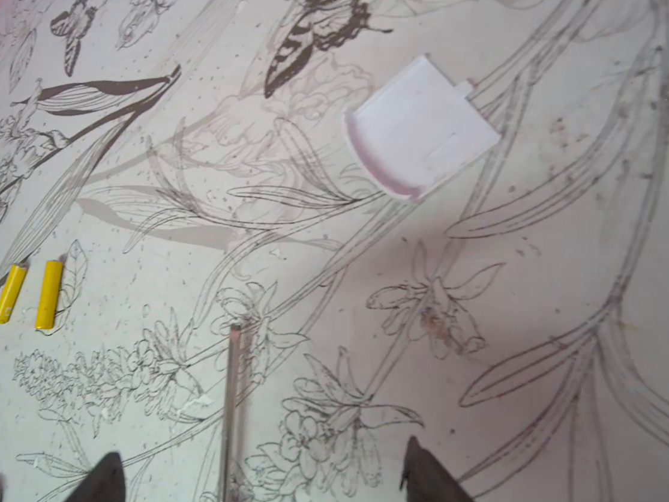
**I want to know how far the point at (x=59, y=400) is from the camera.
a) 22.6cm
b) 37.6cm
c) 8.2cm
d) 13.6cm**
a

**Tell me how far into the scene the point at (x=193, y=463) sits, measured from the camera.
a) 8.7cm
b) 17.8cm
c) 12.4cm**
b

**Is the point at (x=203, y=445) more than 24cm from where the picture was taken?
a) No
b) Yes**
a

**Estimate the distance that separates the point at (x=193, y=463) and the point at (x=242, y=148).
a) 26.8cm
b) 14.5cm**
b

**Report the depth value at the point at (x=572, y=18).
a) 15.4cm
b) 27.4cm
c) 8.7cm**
a

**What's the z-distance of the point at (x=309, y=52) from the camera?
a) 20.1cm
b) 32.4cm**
a

